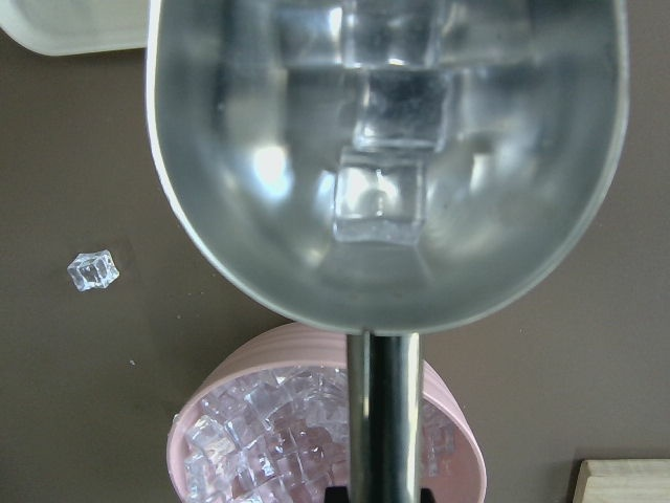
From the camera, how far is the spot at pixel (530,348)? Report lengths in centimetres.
Its depth is about 35.7 cm.
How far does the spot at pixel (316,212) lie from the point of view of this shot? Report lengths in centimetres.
10.7 cm from the camera.
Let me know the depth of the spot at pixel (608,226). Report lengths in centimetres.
It's roughly 30.8 cm from the lens.
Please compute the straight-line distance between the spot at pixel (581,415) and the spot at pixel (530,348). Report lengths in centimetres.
They're about 8.2 cm apart.
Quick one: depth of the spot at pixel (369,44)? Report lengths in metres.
The depth is 0.108 m.
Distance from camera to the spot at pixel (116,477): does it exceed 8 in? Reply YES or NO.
YES
